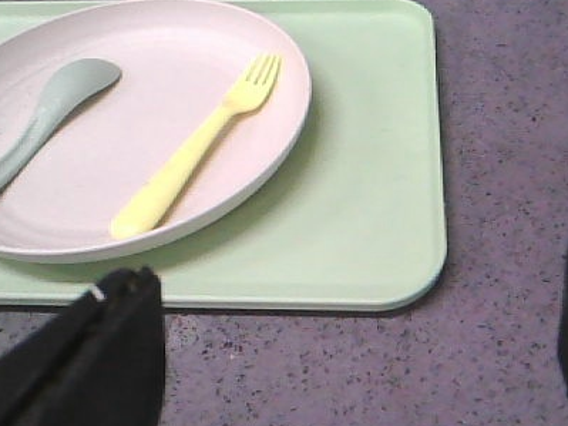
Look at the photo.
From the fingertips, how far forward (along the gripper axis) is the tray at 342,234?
~219 millimeters
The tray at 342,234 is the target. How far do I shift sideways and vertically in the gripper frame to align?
left 5 millimeters, down 110 millimeters
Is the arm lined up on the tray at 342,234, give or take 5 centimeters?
no
